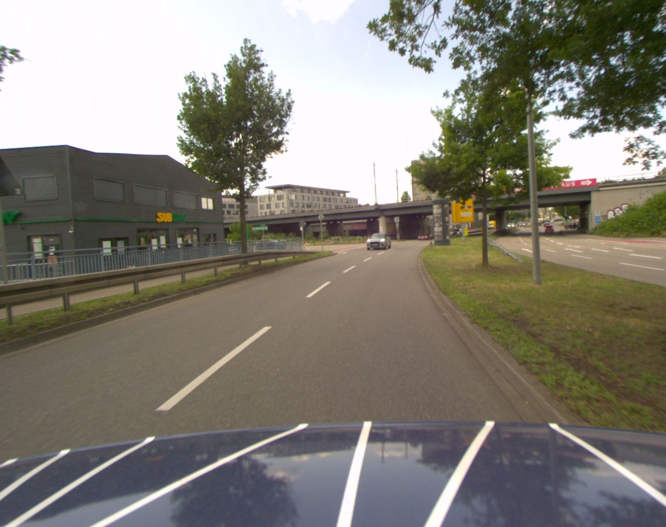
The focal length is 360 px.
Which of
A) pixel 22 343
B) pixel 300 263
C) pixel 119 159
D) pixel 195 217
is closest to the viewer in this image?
pixel 22 343

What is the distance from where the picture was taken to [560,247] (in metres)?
31.2

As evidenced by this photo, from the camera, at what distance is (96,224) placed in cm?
2212

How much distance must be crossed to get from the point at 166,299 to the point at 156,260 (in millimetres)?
6054

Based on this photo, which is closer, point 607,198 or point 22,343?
point 22,343

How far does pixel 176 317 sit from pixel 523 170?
11.2 meters

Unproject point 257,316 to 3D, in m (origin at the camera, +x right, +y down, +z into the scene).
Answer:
(-1.56, 1.11, 8.02)

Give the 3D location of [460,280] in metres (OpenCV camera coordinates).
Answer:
(4.31, 0.56, 11.73)

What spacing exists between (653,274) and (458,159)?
8770 millimetres

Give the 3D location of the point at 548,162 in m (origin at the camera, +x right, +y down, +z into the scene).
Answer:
(8.50, -3.90, 13.14)

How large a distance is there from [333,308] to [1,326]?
6.50 m

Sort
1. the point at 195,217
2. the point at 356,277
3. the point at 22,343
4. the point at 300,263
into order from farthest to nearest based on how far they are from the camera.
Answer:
the point at 195,217 > the point at 300,263 > the point at 356,277 > the point at 22,343

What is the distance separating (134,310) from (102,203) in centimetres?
1748

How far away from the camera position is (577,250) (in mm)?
26230

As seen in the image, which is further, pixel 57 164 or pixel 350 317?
pixel 57 164

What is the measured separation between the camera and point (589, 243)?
34308mm

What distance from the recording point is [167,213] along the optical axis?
2846cm

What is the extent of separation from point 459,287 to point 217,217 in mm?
30912

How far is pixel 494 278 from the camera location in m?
12.4

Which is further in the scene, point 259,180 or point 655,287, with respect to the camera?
point 259,180

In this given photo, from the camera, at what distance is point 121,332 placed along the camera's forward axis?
714 cm

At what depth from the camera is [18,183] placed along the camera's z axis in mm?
20846

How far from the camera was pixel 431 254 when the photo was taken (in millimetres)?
24013
